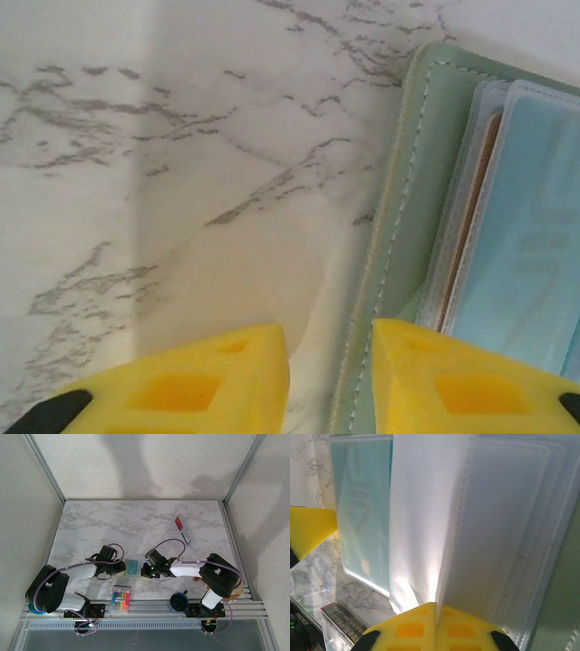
**Give me the direct distance from the teal-blue credit card seen at <543, 251> to the spot at <409, 262>. I need it in centimetres.**
3.3

**Estimate the distance between the camera and the teal-blue credit card seen at <543, 251>. I need it in centimetres.**
10.2

**Judge whether the spot at <462, 218> lies more than 4 centimetres away from the camera. Yes or no?**
Yes.

**Quick one: the spot at <32, 295> or the spot at <356, 432>, which is farther out from the camera?**
spot at <356, 432>

**farther from camera: the spot at <409, 262> or the spot at <3, 189>?**
spot at <409, 262>

